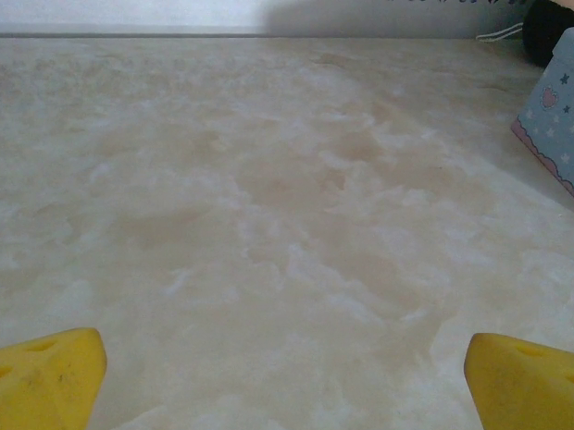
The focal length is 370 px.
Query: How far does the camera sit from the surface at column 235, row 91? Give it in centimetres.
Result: The depth is 31.6 cm.
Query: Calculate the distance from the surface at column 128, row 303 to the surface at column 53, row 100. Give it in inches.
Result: approx 8.4 in
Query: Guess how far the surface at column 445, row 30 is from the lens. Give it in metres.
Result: 0.429 m, roughly.
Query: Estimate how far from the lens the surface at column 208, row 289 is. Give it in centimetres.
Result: Estimated at 18.0 cm.
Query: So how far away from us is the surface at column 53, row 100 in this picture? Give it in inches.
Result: The surface at column 53, row 100 sits about 11.5 in away.
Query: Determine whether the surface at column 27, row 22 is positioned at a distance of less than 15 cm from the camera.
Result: no
